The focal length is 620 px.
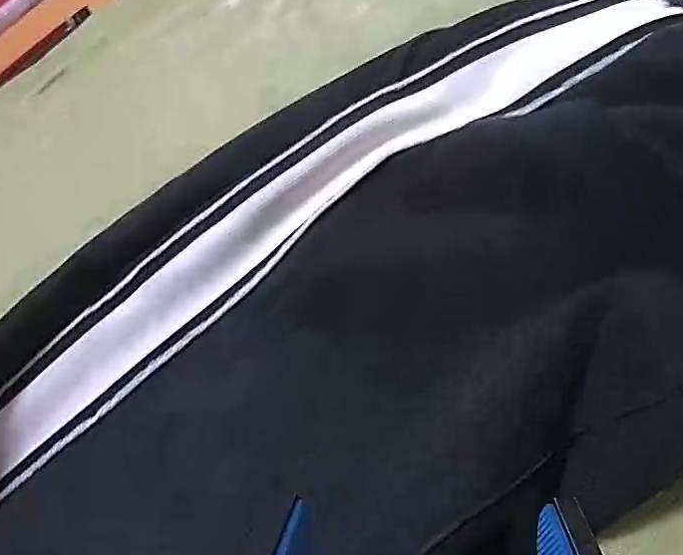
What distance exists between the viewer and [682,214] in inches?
6.33

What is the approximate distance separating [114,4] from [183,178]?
89.9cm

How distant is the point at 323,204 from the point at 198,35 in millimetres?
495

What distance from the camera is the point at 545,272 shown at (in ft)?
0.630

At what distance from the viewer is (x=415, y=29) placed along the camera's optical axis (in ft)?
1.443

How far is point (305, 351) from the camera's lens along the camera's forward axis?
0.749 feet

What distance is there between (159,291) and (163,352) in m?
0.028

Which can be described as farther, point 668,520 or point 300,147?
point 300,147

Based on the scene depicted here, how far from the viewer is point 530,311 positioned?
0.188 m

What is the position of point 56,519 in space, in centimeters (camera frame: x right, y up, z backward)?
(-12.8, -10.0, -23.2)

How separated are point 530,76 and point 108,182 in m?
0.375

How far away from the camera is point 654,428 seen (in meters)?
0.147

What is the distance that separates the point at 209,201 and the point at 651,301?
0.617ft

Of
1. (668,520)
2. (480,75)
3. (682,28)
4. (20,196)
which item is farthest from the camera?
(20,196)

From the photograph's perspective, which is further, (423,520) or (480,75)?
(480,75)

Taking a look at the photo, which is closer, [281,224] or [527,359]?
[527,359]

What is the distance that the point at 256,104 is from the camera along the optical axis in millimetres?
463

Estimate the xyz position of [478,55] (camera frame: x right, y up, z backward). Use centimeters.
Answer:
(5.7, 9.9, -25.4)

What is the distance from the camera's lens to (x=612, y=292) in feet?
0.560

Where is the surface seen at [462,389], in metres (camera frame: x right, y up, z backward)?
(0.037, -0.034, -0.183)

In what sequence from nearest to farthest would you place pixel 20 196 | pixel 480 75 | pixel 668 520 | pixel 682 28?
pixel 668 520
pixel 682 28
pixel 480 75
pixel 20 196

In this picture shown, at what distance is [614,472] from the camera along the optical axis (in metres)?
0.150

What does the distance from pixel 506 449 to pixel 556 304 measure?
50mm
